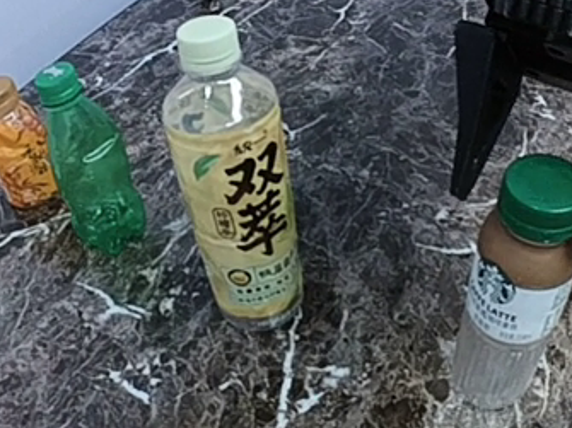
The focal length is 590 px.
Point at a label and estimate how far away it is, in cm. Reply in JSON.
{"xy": [233, 173], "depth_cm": 29.6}
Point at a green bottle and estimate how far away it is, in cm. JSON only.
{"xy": [99, 195], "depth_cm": 40.7}
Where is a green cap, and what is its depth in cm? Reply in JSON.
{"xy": [543, 190], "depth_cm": 23.8}
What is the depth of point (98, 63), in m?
0.688
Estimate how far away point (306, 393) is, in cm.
35.4
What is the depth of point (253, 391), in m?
0.357
